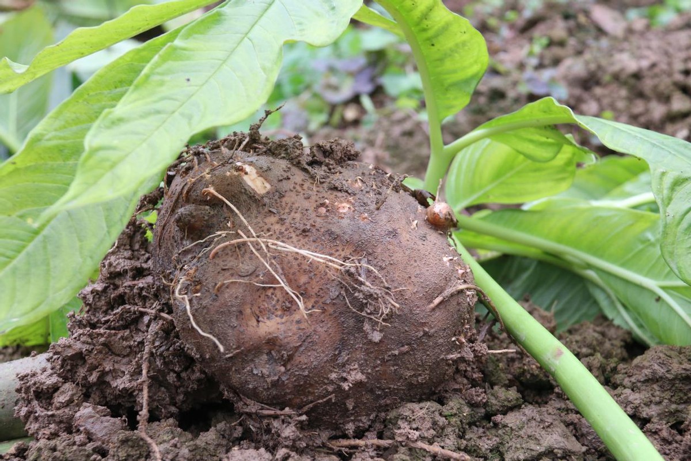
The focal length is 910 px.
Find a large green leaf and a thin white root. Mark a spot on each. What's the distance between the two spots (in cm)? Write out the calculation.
Large green leaf: at (505, 176), depth ~ 45.6 cm
Thin white root: at (327, 263), depth ~ 34.2 cm
Difference in the image plane ~ 9.5 cm
Depth difference = 45.6 - 34.2 = 11.4 cm
Total distance = sqrt(difference in the image plane**2 + depth difference**2) = sqrt(9.5**2 + 11.4**2) = 14.8 cm
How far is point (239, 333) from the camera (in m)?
0.34
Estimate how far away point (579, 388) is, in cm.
35.0
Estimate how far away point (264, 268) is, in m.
0.34
